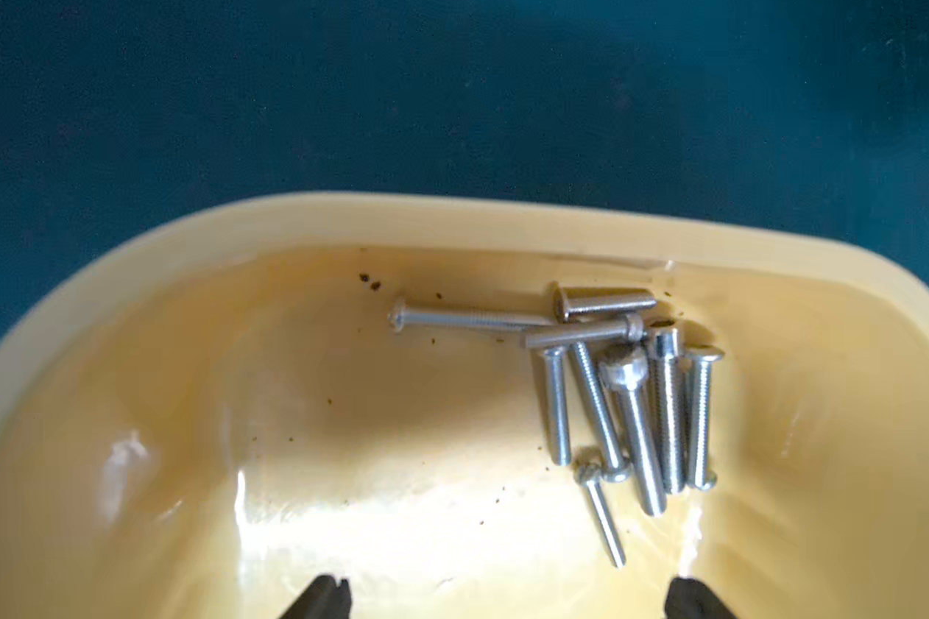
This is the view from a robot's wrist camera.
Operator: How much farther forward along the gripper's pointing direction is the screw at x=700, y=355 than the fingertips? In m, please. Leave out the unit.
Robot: 0.054
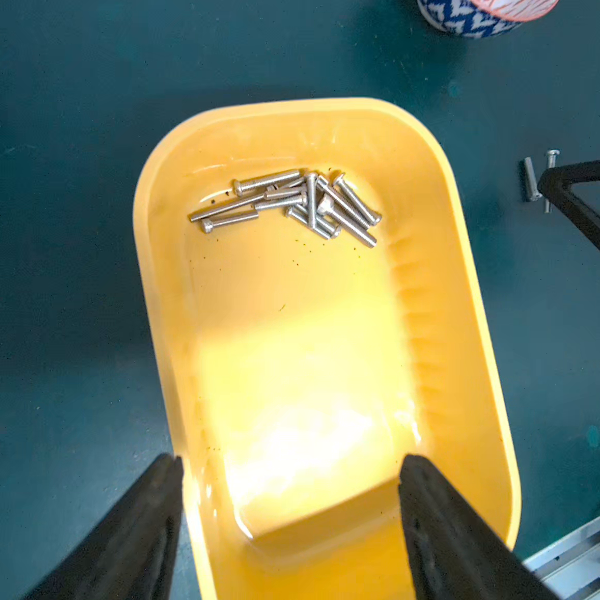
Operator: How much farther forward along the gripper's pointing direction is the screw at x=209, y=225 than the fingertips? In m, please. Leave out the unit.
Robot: 0.135
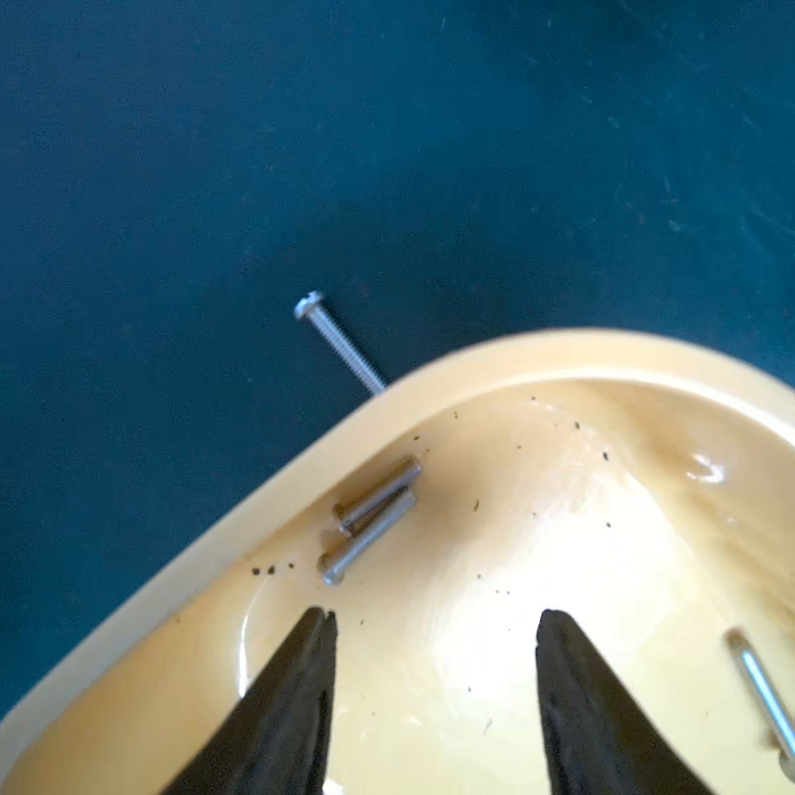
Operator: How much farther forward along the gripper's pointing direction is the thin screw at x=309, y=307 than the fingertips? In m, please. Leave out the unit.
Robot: 0.053
